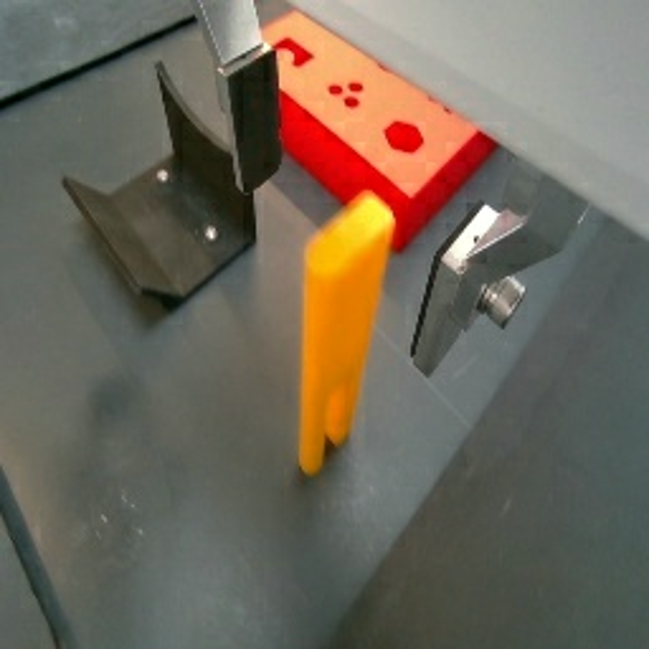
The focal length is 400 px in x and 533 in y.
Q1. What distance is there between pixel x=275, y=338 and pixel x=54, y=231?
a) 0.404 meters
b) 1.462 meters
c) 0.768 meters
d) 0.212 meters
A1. d

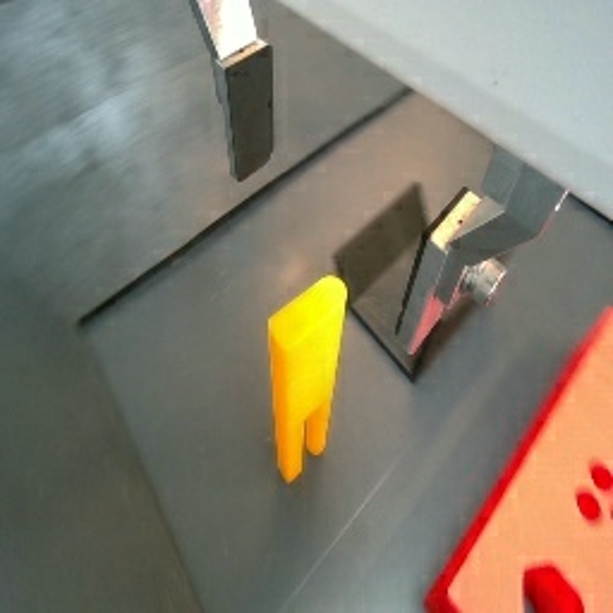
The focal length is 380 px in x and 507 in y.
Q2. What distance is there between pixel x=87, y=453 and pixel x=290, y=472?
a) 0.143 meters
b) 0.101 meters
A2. a

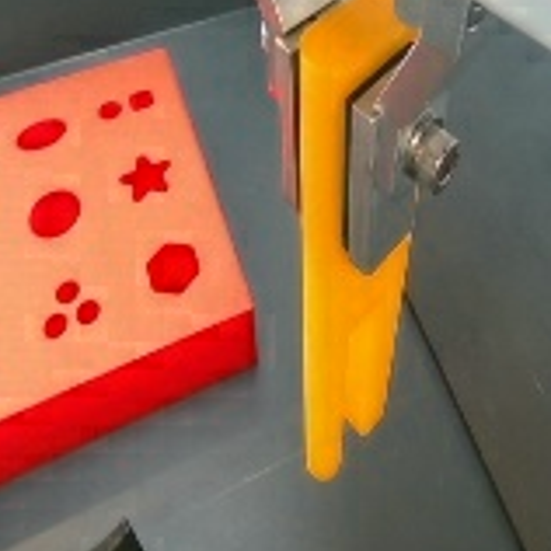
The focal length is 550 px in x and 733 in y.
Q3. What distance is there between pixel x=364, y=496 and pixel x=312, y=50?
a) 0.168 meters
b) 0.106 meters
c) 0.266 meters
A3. c

